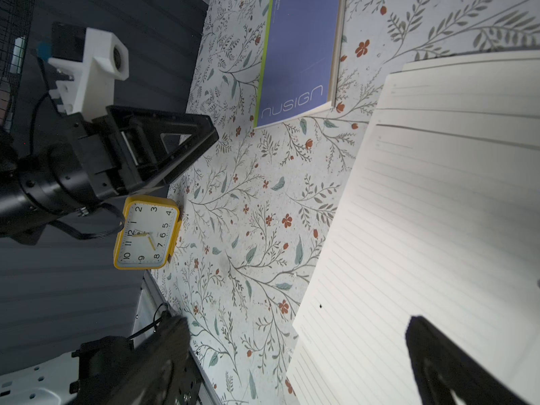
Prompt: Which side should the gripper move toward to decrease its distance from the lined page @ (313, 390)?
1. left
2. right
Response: 2.

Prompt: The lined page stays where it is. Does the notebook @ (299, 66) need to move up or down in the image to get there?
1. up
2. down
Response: 2.

